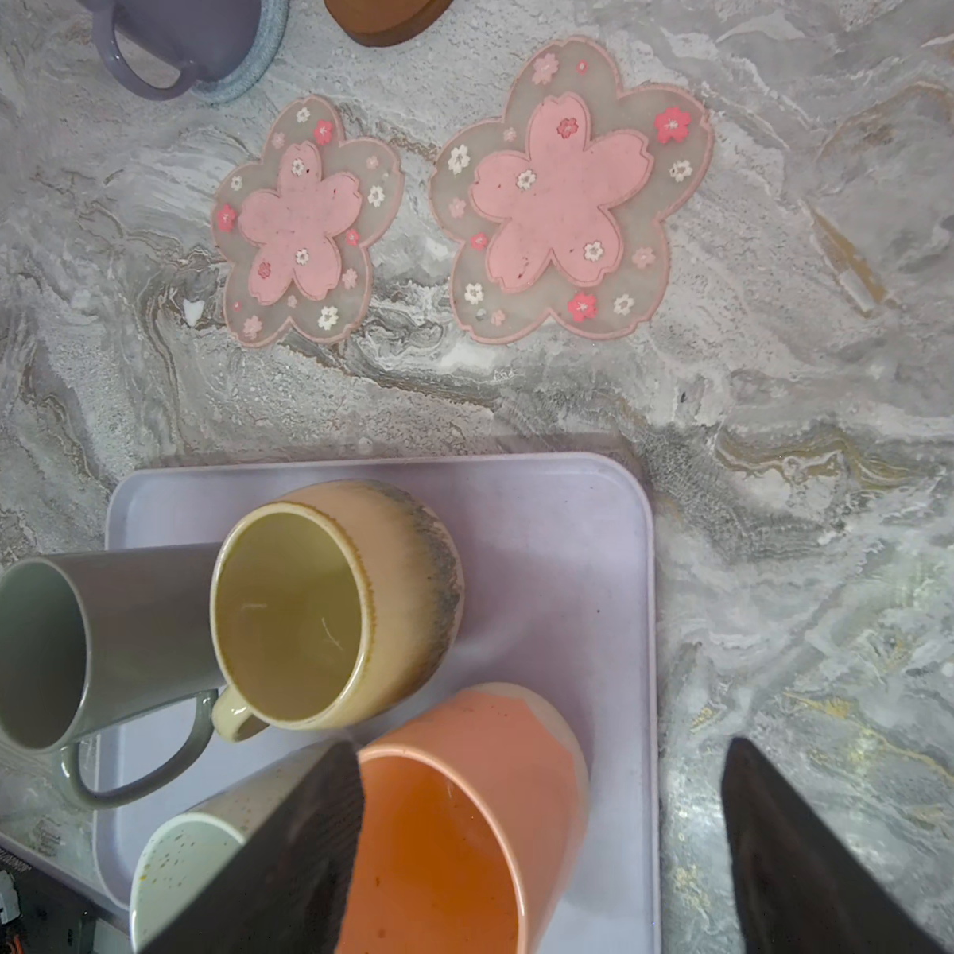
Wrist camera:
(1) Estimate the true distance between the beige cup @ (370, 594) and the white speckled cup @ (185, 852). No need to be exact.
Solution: 161mm
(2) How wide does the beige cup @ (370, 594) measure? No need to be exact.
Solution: 110mm
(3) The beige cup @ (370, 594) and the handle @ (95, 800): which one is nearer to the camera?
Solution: the beige cup
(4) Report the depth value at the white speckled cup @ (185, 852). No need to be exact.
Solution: 248mm
